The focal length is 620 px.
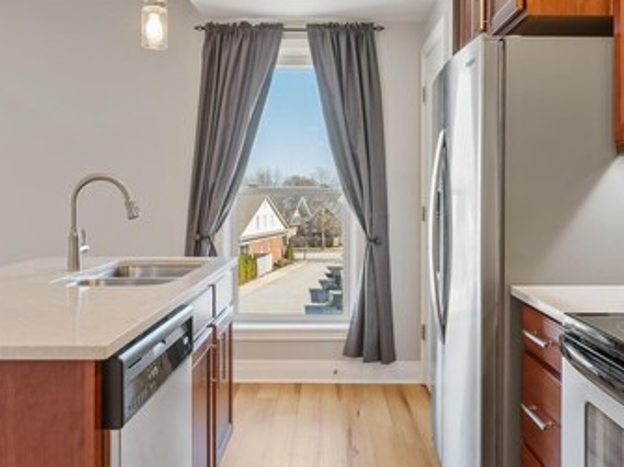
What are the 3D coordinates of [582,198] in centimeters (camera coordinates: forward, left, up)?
(207, -91, 12)

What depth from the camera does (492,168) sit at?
2.05 metres

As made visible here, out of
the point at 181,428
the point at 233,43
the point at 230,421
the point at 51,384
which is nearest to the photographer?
the point at 51,384

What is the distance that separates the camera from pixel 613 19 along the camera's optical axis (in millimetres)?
2077

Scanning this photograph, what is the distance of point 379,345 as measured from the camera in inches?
157

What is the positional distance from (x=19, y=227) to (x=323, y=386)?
2.18 metres

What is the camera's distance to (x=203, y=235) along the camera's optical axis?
3928mm

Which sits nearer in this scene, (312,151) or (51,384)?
(51,384)

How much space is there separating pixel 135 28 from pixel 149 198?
108 cm

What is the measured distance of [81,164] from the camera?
4002 mm

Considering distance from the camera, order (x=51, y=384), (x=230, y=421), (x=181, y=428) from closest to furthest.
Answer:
(x=51, y=384) < (x=181, y=428) < (x=230, y=421)

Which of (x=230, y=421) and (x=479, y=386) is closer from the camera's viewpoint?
(x=479, y=386)

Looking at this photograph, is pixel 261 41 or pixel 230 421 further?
pixel 261 41

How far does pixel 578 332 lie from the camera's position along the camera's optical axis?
1547 mm

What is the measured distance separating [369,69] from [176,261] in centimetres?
181

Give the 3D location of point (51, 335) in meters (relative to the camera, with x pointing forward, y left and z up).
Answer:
(1.40, 0.57, -0.22)

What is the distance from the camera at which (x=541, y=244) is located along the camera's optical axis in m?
2.08

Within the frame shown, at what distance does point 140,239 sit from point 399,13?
218 cm

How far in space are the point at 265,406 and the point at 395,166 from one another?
1664mm

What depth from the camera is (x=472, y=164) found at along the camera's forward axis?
2.13 m

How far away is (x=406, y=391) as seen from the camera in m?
3.90

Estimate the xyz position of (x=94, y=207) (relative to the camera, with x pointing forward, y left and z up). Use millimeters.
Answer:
(4032, 1390, 174)

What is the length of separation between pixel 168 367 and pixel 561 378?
1073 millimetres
